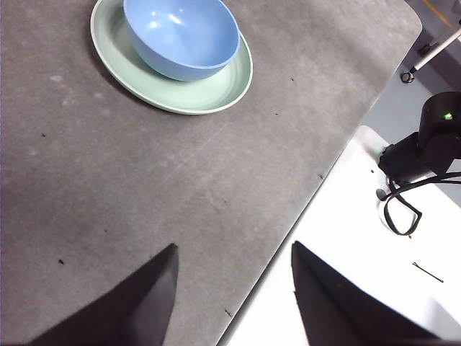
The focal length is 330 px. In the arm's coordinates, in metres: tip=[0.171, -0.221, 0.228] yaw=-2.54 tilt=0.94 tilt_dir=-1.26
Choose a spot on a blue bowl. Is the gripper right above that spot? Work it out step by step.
Blue bowl: pixel (186, 39)
Where the gripper would land: (152, 317)
Offset right in the picture ~ -0.001 m
Offset up in the picture ~ 0.338 m
Picture right, in the arm's axes = (cos(yaw), sin(yaw)) = (cos(-2.54), sin(-2.54)) = (-0.824, -0.566)
Picture up, in the arm's axes = (-sin(yaw), cos(yaw)) = (0.566, -0.824)
Move = offset right * picture right + offset up * picture up = -0.001 * (-0.824, -0.566) + 0.338 * (0.566, -0.824) = (0.192, -0.278) m
New position = tip + move = (0.171, -0.221) + (0.192, -0.278) = (0.363, -0.499) m
Length of the move = sqrt(0.192**2 + (-0.278)**2) = 0.338 m
Lined up (within 0.02 m)? 0.338 >= 0.02, so no
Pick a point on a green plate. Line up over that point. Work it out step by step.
Green plate: pixel (213, 94)
Where the gripper would land: (152, 317)
Offset right in the picture ~ 0.043 m
Offset up in the picture ~ 0.266 m
Picture right, in the arm's axes = (cos(yaw), sin(yaw)) = (cos(-2.54), sin(-2.54)) = (-0.824, -0.566)
Picture up, in the arm's axes = (-sin(yaw), cos(yaw)) = (0.566, -0.824)
Move = offset right * picture right + offset up * picture up = 0.043 * (-0.824, -0.566) + 0.266 * (0.566, -0.824) = (0.115, -0.244) m
New position = tip + move = (0.171, -0.221) + (0.115, -0.244) = (0.286, -0.465) m
Length of the move = sqrt(0.115**2 + (-0.244)**2) = 0.270 m
Lined up before moving (within 0.02 m)? 0.270 >= 0.02, so no
